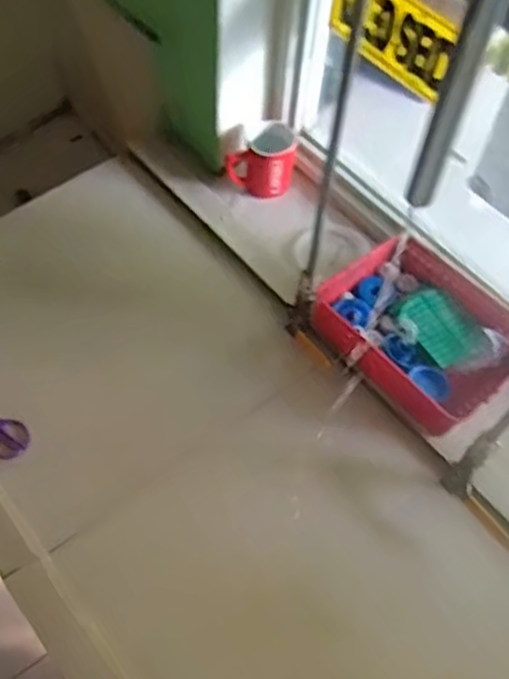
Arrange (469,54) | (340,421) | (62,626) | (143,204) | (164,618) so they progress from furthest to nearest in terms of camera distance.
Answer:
(143,204) > (340,421) > (164,618) > (62,626) > (469,54)

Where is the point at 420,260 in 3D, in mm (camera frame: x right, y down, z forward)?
(243, -112, 1033)

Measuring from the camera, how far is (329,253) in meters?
1.068

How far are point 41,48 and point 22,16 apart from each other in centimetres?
7.9

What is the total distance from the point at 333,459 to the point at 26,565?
0.403 m

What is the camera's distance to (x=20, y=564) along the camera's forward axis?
77.9 centimetres

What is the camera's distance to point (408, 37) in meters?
0.920

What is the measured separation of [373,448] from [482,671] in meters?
0.293

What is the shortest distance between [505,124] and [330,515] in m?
0.519

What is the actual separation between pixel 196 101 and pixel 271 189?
32.1cm

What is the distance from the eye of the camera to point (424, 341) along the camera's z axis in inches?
37.49

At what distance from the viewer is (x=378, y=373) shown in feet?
2.992

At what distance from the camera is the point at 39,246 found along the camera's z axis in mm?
1010

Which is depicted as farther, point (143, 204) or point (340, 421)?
point (143, 204)

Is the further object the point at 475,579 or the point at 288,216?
the point at 288,216

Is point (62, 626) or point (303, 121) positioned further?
point (303, 121)

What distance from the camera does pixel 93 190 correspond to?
1046 millimetres

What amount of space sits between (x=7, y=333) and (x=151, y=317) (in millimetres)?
207

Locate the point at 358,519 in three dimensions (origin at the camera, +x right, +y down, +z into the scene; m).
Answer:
(0.134, 0.232, 0.858)

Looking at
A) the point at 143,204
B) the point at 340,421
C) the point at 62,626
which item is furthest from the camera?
the point at 143,204

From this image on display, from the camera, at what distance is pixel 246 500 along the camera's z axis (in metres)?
0.849

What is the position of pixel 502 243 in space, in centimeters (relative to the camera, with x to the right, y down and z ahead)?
(33.7, -12.7, 96.7)

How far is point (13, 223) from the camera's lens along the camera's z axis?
1.044 m
